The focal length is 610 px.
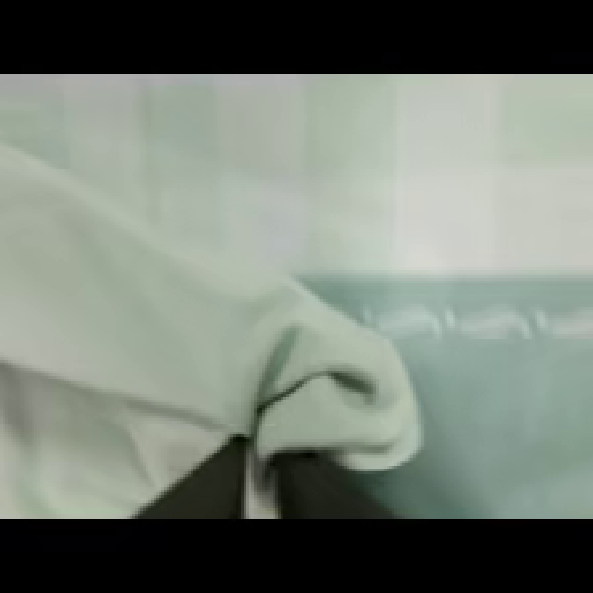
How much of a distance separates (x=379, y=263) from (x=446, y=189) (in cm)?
4.2

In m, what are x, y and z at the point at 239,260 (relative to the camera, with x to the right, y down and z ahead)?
(-0.008, -0.033, 0.288)

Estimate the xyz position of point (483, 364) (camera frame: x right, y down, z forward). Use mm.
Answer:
(96, 15, 258)

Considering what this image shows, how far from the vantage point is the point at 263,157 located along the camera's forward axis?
0.918 ft

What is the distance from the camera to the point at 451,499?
271mm

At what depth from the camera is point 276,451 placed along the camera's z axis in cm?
18.2

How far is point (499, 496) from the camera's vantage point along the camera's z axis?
267 millimetres

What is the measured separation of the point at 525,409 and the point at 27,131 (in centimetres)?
27.5

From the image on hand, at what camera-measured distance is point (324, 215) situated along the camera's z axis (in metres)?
0.28

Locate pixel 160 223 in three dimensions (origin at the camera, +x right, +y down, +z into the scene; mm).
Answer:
(-49, -53, 305)

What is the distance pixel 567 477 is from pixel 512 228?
0.353 ft

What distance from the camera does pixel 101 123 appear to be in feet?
0.99

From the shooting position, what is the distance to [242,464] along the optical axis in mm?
167

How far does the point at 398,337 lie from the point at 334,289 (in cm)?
3.7

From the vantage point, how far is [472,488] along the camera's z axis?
268 mm

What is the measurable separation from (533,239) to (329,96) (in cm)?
10.5

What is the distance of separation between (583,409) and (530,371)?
0.03m

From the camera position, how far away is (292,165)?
0.905 ft
